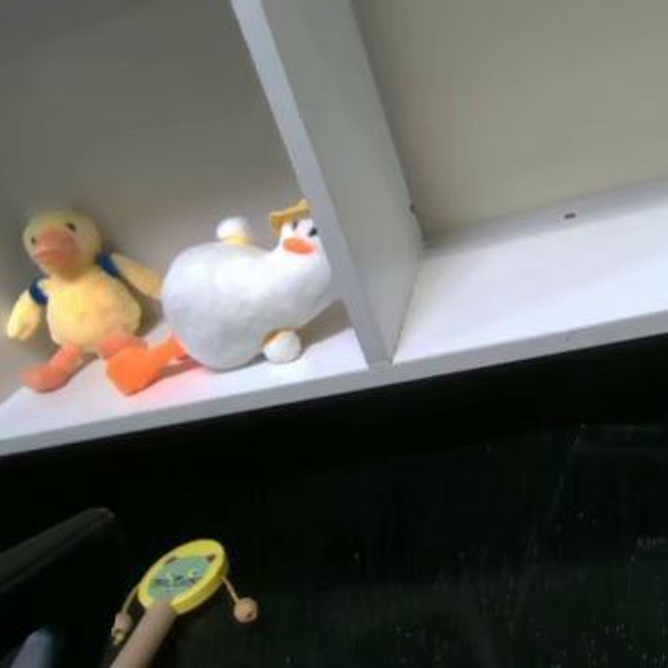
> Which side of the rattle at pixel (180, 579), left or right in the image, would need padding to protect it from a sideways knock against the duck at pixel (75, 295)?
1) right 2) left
2
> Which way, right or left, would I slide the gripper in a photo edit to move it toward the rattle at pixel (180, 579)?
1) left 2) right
1
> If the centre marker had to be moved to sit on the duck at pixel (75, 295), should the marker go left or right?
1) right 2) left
2
